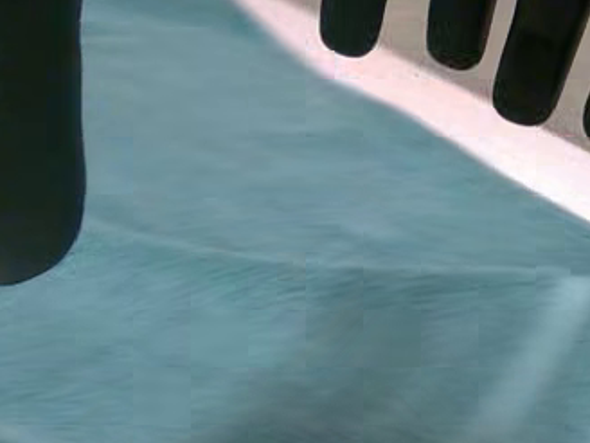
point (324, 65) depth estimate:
64.6 centimetres.
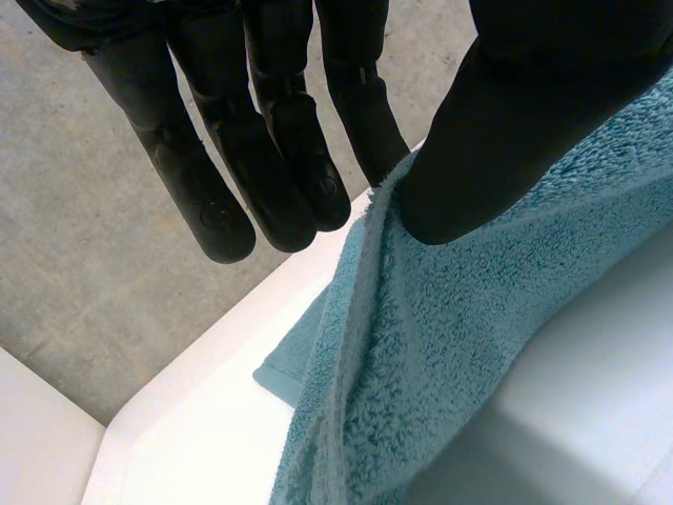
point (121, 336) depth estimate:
58.2 centimetres.
